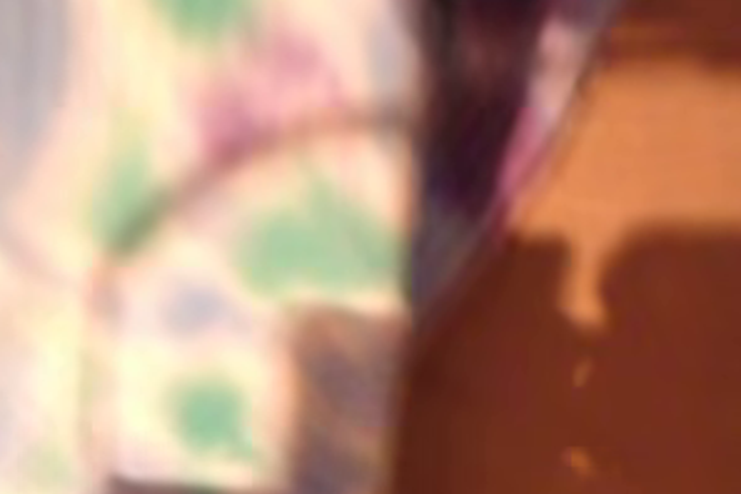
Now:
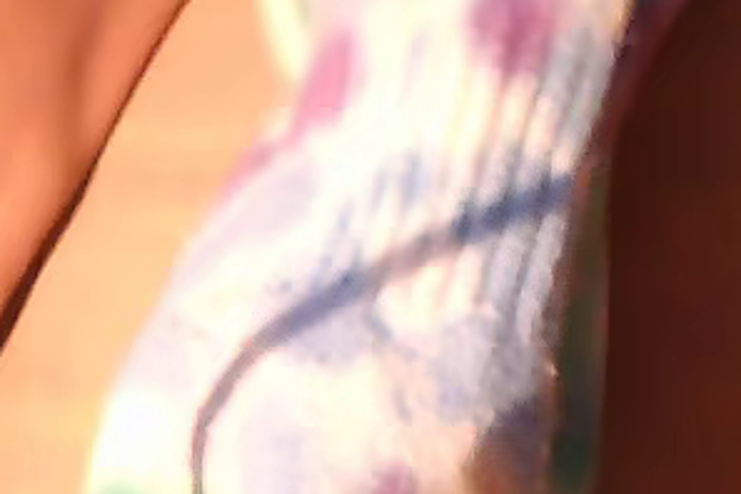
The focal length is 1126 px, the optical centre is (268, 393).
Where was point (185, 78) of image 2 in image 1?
out of view
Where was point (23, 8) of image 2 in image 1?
out of view
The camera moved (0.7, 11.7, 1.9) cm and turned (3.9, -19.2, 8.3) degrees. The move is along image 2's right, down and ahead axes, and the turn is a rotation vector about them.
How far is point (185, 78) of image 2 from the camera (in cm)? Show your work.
Same point in image 1: out of view, so can't triangulate
Depth by eye ≈ 22.6 cm
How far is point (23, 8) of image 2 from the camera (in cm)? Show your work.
Same point in image 1: out of view, so can't triangulate
Depth by eye ≈ 21.6 cm
